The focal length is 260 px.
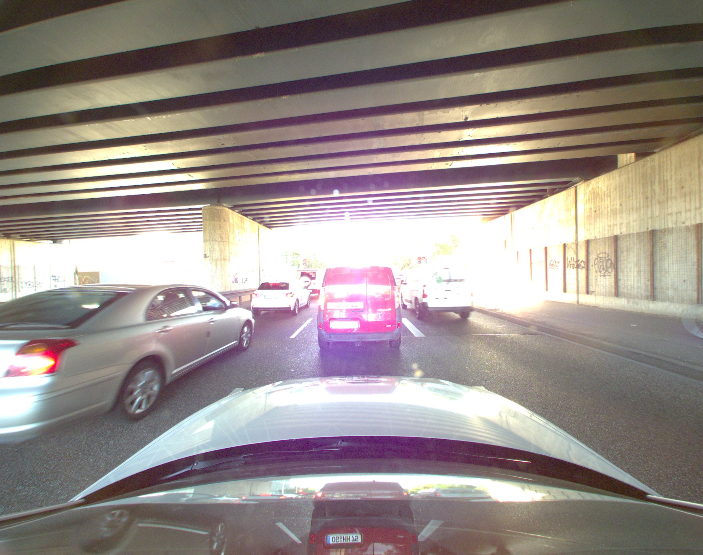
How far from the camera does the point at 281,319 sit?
9493mm

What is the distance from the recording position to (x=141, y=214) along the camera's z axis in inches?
588

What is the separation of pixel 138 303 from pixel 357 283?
131 inches

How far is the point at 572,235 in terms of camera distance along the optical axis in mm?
10457

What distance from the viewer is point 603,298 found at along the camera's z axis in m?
9.18

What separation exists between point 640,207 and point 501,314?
500 centimetres

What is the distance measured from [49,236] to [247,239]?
65.7 ft

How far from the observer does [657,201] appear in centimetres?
744

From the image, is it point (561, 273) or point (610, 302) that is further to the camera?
point (561, 273)

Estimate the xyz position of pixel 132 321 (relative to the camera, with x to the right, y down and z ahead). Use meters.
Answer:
(-2.43, 0.49, 2.85)

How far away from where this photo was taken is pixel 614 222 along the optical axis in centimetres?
869

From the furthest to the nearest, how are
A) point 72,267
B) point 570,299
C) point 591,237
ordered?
point 72,267, point 570,299, point 591,237

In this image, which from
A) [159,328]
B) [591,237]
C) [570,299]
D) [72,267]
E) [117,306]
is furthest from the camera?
[72,267]

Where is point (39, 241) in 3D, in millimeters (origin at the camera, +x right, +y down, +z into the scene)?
(-28444, -3035, 23604)

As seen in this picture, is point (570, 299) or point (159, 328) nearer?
point (159, 328)

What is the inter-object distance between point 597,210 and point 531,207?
365cm

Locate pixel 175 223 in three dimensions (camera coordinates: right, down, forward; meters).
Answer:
(-12.49, -3.59, 18.15)

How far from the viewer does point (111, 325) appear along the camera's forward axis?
103 inches

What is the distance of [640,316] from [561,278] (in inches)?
159

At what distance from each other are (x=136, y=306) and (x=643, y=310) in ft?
39.8

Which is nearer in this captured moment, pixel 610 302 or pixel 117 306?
pixel 117 306

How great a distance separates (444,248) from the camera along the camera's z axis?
69127 mm

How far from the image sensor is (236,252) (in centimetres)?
1362
